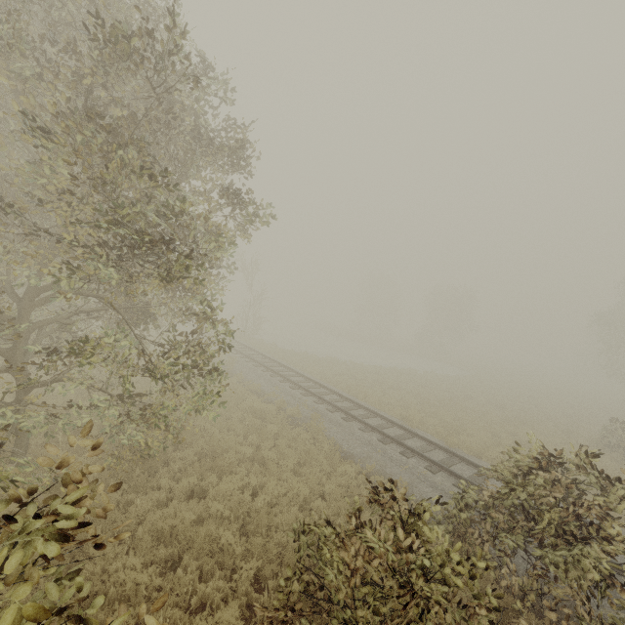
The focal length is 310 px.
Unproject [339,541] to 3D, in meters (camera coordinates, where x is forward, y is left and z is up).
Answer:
(4.57, -0.39, -3.35)

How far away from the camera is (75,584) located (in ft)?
9.39

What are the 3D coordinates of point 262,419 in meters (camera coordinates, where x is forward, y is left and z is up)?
(13.14, 2.11, -4.50)

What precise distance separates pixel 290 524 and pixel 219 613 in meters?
2.62

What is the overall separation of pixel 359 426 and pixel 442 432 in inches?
170

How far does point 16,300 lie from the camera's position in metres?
6.94

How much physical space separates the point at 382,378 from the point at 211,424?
16.0 metres

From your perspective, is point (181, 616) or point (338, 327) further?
point (338, 327)

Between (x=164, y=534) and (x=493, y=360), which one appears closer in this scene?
(x=164, y=534)

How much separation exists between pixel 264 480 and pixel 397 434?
21.6 ft

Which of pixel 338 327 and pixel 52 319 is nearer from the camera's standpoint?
pixel 52 319

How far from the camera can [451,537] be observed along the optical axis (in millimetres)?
7441

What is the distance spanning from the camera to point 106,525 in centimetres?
631

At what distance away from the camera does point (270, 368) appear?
61.5 ft

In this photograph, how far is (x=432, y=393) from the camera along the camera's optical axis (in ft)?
76.2

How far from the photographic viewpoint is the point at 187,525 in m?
6.43

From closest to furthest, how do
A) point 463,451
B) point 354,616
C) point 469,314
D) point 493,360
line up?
point 354,616, point 463,451, point 469,314, point 493,360

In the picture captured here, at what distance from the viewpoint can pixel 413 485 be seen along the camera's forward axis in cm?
958

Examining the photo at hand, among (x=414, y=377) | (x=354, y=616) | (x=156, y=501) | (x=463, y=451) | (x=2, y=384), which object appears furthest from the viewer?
(x=414, y=377)

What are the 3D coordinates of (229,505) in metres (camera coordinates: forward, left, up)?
(7.35, 1.96, -4.53)
